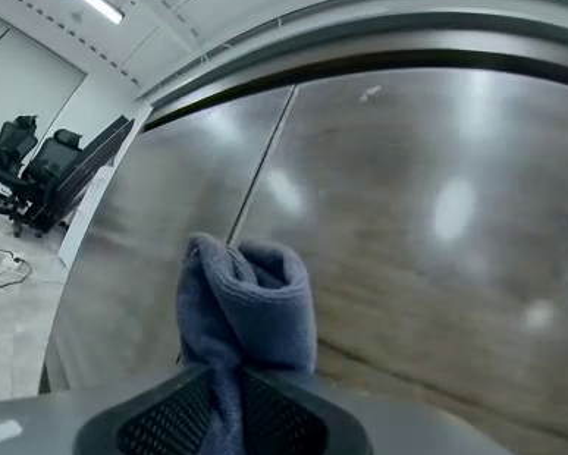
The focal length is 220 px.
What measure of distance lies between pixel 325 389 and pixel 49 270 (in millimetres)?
1586

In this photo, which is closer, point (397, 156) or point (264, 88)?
point (397, 156)

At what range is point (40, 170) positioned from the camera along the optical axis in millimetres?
1190

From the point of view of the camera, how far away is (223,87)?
269 mm

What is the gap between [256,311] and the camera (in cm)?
8.9

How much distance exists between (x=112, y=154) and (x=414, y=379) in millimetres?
2805

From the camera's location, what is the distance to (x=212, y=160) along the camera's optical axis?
204 millimetres

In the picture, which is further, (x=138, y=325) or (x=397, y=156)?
(x=138, y=325)

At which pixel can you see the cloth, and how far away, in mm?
(247, 289), 91 mm

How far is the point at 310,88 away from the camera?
18.5 centimetres

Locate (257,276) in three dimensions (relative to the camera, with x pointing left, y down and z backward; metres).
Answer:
(0.012, 0.024, -0.104)

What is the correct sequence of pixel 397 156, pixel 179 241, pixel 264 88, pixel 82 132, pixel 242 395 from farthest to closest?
pixel 82 132
pixel 264 88
pixel 179 241
pixel 397 156
pixel 242 395

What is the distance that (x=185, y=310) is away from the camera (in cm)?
9.6

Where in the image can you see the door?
(489, 267)

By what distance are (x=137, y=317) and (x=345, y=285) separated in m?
0.180

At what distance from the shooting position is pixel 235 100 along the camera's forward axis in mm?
242

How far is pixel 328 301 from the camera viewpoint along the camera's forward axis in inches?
4.08

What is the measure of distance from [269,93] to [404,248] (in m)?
0.199

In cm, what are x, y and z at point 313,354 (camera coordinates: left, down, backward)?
(-1.6, 5.9, -9.4)
